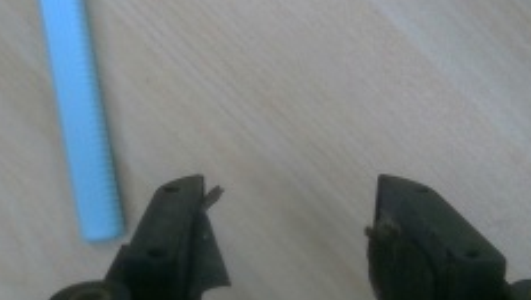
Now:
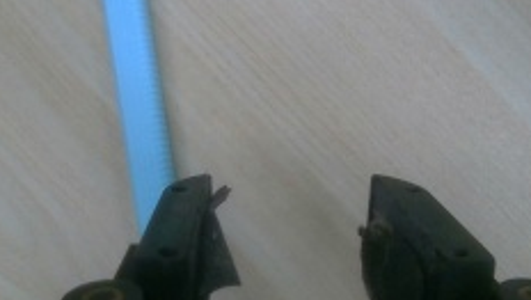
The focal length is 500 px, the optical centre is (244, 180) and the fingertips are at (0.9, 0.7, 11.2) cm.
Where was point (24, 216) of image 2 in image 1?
out of view
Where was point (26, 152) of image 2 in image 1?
out of view
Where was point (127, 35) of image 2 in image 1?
[57, 6]
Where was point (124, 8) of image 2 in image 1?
out of view
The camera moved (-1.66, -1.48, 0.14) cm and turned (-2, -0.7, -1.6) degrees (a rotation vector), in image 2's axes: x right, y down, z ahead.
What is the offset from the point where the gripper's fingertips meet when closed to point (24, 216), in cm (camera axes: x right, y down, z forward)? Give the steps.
In image 1: out of view, so can't triangulate
Depth ≈ 14.8 cm
Right of the camera = (x − centre x) × depth ÷ focal length = (24 − 244) × 14.8 ÷ 500 = -6.5 cm
Down from the camera = (y − centre y) × depth ÷ focal length = (216 − 180) × 14.8 ÷ 500 = 1.1 cm
From the fingertips = (right, down, depth) − fingertips = (-6.5, 1.1, 14.8) − (0.9, 0.7, 11.2) = (-7.4, 0.4, 3.6) cm
Would the fingertips close on that exact spot? no
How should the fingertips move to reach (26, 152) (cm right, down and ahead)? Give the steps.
In image 1: out of view, so can't triangulate
Depth ≈ 14.6 cm
Right of the camera = (x − centre x) × depth ÷ focal length = (26 − 244) × 14.6 ÷ 500 = -6.4 cm
Down from the camera = (y − centre y) × depth ÷ focal length = (152 − 180) × 14.6 ÷ 500 = -0.8 cm
From the fingertips = (right, down, depth) − fingertips = (-6.4, -0.8, 14.6) − (0.9, 0.7, 11.2) = (-7.3, -1.5, 3.4) cm
Would the fingertips close on that exact spot? no
